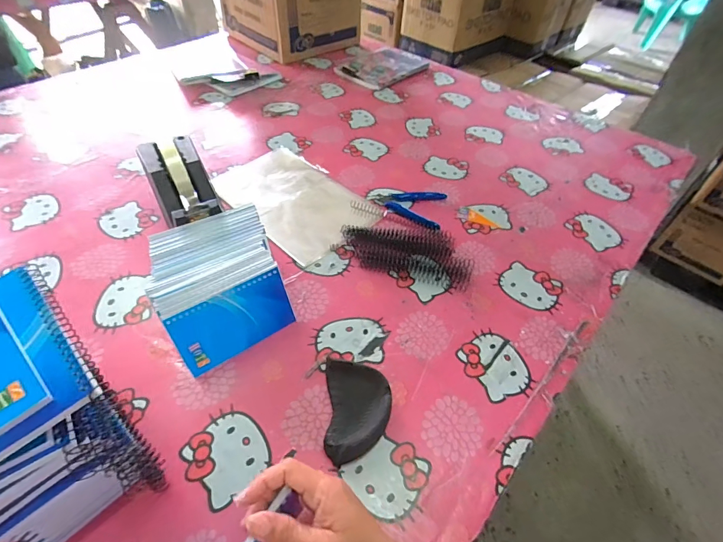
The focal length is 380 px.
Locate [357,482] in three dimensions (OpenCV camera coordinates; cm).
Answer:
(-0.4, 20.3, 36.2)

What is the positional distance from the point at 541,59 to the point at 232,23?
169.8 centimetres

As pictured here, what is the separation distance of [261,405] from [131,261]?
29.2 centimetres

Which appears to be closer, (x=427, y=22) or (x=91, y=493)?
(x=91, y=493)

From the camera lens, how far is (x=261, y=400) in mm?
410

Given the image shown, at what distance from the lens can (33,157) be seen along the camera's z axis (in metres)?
0.69

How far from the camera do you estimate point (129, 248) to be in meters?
0.54

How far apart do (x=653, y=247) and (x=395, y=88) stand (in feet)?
4.65

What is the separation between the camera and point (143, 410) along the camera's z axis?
15.60 inches

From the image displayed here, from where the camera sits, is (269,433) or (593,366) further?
(593,366)

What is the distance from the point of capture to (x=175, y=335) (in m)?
0.40

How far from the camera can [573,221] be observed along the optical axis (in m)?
0.62

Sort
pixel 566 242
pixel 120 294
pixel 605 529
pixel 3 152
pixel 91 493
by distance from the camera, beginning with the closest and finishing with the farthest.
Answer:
pixel 91 493 < pixel 120 294 < pixel 566 242 < pixel 3 152 < pixel 605 529

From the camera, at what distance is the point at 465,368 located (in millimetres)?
445

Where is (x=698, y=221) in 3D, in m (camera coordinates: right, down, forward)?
(1.282, -0.188, 1.441)

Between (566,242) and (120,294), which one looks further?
(566,242)

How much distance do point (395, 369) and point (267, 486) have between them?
19.9cm

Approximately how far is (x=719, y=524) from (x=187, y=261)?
1546 mm

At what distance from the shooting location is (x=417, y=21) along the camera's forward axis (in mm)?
1826

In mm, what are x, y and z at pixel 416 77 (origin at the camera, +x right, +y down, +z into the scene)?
(141, -501, 978)

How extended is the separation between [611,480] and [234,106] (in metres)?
1.45

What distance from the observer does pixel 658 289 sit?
5.625 ft

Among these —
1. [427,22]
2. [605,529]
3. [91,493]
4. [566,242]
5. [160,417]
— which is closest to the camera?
[91,493]
